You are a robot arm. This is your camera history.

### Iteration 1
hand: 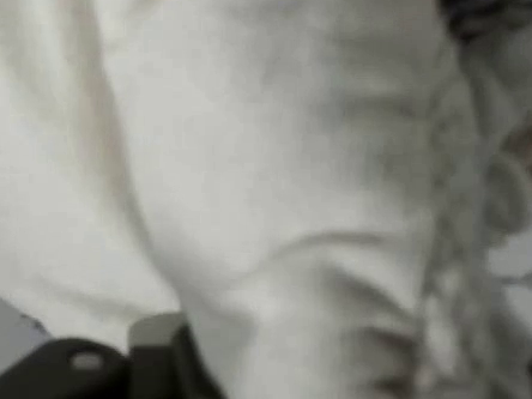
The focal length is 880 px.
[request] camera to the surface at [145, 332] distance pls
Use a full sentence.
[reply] Relative to the camera, the surface at [145, 332] sits at a depth of 138 mm.
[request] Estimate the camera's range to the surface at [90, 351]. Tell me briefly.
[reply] The surface at [90, 351] is at a depth of 117 mm.
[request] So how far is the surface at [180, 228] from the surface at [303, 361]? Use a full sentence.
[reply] The estimated distance from the surface at [303, 361] to the surface at [180, 228] is 25 mm.

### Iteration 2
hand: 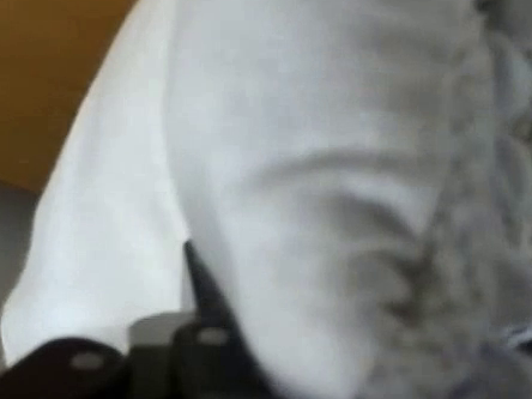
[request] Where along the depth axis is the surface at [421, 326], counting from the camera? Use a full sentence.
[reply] The surface at [421, 326] lies at roughly 105 mm from the camera.
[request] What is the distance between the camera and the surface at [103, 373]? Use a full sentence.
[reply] In camera coordinates, the surface at [103, 373] has a depth of 114 mm.
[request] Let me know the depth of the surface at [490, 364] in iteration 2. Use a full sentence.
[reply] By my estimate, the surface at [490, 364] in iteration 2 is 111 mm from the camera.
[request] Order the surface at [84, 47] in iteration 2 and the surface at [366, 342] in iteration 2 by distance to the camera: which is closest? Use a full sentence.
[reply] Of the surface at [366, 342] in iteration 2 and the surface at [84, 47] in iteration 2, the one nearer the lens is the surface at [366, 342] in iteration 2.
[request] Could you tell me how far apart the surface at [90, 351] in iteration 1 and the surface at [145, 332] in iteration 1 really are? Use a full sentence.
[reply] The direct distance between the surface at [90, 351] in iteration 1 and the surface at [145, 332] in iteration 1 works out to 22 mm.
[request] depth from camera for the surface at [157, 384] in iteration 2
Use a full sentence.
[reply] In camera coordinates, the surface at [157, 384] in iteration 2 has a depth of 123 mm.
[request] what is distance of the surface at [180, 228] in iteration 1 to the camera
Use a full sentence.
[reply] By my estimate, the surface at [180, 228] in iteration 1 is 112 mm from the camera.
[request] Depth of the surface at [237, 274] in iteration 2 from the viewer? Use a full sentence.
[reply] The estimated depth of the surface at [237, 274] in iteration 2 from the camera is 113 mm.
